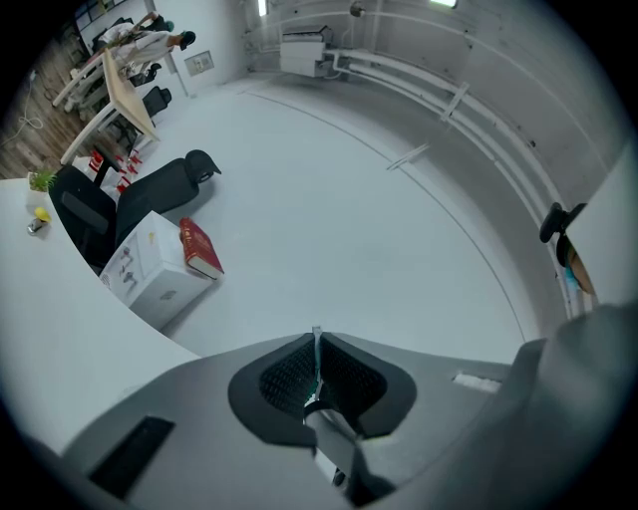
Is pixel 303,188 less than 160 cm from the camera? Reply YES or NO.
YES
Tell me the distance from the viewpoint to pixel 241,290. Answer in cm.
63.6 cm
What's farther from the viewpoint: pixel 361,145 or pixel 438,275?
pixel 361,145
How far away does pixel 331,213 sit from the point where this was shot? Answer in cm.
77.7 cm
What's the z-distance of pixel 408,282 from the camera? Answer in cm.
66.8 cm
